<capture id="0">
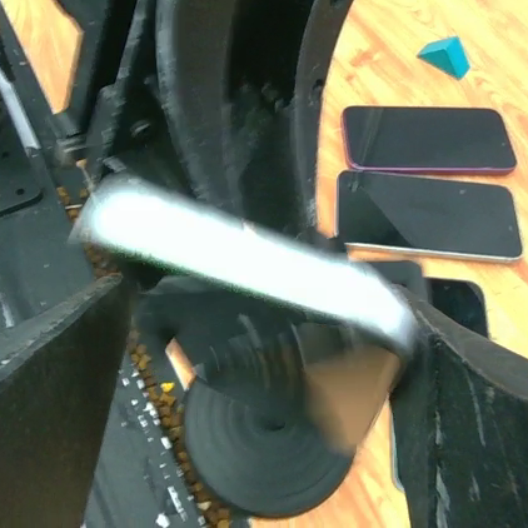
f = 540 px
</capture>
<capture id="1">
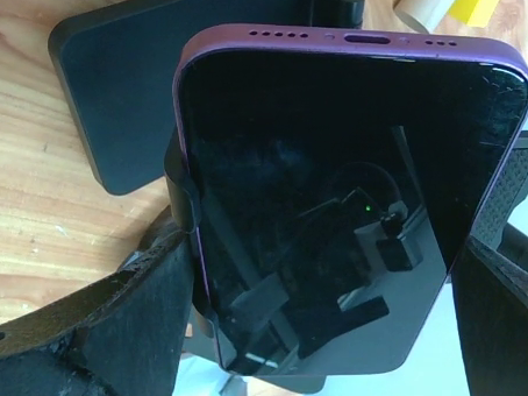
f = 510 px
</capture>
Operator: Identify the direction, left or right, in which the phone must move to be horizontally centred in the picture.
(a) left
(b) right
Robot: a
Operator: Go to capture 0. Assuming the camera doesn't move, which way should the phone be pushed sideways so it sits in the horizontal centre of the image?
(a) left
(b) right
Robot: a
